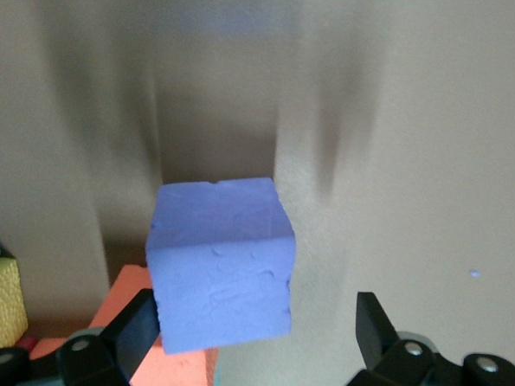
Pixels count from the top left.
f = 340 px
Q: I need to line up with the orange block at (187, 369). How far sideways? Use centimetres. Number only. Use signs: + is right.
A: -3.6
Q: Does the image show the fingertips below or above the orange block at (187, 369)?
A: above
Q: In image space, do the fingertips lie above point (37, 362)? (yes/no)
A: yes
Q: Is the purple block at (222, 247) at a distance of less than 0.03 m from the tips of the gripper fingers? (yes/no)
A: no
